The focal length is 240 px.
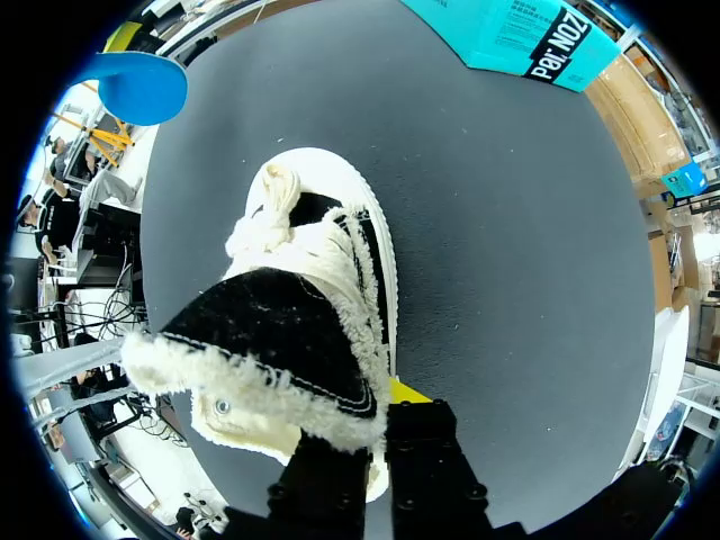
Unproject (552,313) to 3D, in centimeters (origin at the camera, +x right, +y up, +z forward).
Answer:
(16.1, -2.4, 16.9)

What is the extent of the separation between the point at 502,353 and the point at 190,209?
0.329 m

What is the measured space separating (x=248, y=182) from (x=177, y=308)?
0.149m

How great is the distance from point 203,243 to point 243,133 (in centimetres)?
12.2

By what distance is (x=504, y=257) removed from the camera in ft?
0.563

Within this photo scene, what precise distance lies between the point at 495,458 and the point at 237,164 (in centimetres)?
39.1

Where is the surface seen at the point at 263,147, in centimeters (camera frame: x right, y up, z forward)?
(-10.6, 13.2, 18.0)

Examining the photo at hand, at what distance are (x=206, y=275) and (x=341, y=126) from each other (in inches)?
7.28

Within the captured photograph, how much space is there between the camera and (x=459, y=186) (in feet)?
0.568

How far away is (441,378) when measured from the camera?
0.173 meters

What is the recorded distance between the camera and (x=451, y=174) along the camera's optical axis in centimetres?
17.3

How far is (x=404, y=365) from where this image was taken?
17.4cm

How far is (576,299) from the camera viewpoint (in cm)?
16.8

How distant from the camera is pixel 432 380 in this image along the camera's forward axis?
0.568 ft

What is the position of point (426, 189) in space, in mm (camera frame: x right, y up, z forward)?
(41, 77, 174)

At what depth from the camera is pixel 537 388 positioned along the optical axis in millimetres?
169

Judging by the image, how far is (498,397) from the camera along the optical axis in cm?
17.1

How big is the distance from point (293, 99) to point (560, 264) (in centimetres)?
31.3
